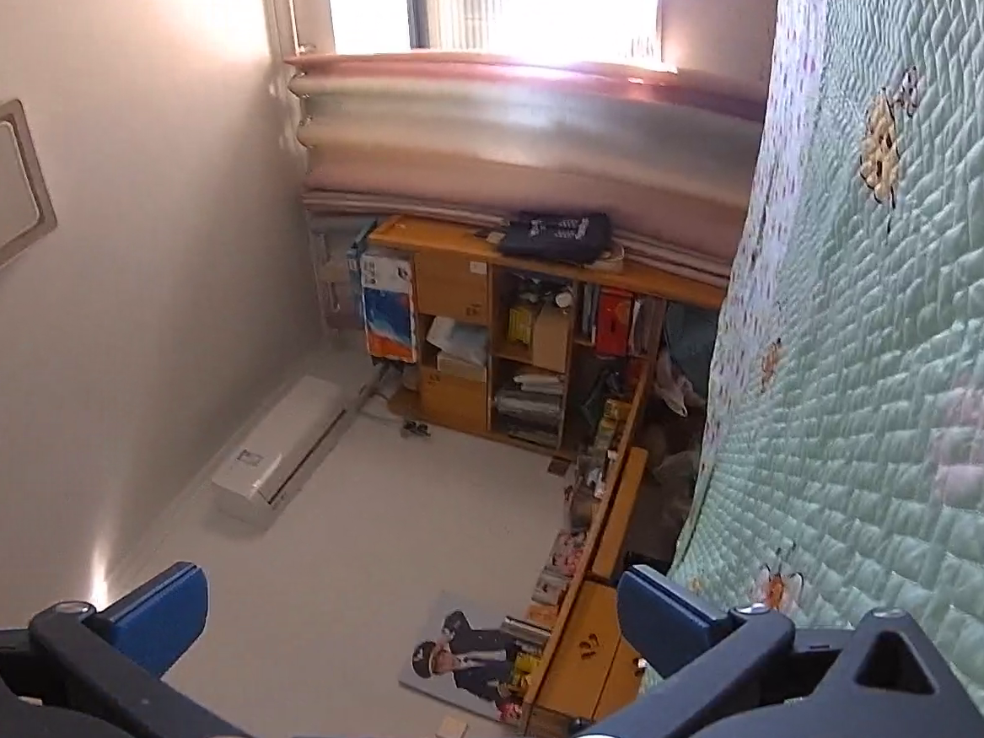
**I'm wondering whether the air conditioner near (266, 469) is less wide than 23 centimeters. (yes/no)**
no

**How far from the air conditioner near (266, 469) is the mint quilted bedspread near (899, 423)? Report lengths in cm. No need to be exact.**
281 centimeters

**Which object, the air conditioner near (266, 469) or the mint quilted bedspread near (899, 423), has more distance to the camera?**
the air conditioner

